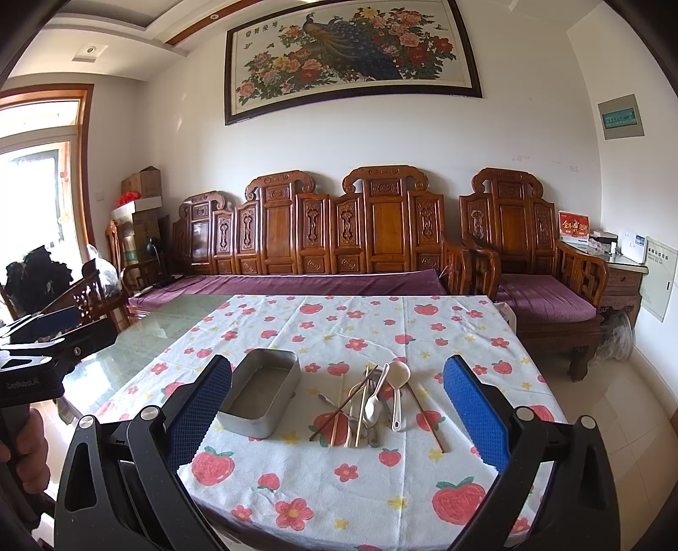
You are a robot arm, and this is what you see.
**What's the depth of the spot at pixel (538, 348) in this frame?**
Maybe 34.0 inches.

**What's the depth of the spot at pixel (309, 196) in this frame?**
Maybe 63.3 inches.

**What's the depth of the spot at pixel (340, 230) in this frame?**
Maybe 62.8 inches.

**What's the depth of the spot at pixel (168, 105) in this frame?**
Maybe 63.3 inches.

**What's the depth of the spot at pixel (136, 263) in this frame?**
Maybe 64.0 inches.

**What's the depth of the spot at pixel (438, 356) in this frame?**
Maybe 22.7 inches.

